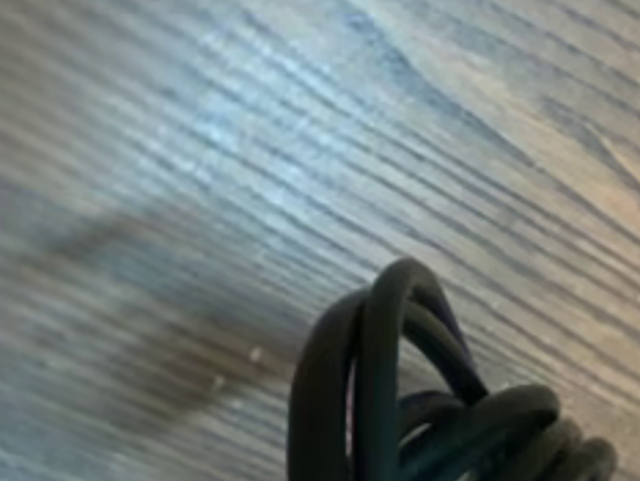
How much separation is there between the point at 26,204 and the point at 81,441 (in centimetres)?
5.2

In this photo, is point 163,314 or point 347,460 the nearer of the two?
point 347,460

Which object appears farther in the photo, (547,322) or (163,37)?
(547,322)

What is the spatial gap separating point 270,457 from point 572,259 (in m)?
0.09

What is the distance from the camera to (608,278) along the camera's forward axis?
228mm

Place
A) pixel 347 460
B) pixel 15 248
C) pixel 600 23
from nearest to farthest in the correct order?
pixel 347 460, pixel 15 248, pixel 600 23

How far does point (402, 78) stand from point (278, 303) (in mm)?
58

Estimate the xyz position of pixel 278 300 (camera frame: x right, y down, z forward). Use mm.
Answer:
(-9, 14, 205)

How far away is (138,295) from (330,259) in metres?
0.04

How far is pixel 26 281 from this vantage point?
190 mm

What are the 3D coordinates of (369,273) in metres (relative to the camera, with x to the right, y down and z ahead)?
(0.012, 0.008, 0.210)

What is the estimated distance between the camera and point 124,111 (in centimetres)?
19.2

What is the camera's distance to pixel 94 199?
0.19 meters

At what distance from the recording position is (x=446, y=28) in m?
0.21

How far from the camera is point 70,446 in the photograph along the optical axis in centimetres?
19.5

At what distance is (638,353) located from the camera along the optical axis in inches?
9.17

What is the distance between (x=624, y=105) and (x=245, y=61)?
0.10m

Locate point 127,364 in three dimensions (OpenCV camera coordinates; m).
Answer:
(-0.042, 0.027, 0.197)

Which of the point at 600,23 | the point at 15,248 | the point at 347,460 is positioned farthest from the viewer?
the point at 600,23

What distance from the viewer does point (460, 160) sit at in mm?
213

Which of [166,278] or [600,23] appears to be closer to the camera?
[166,278]

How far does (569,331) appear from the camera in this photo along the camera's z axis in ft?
0.74

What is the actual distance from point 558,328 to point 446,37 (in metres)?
0.08
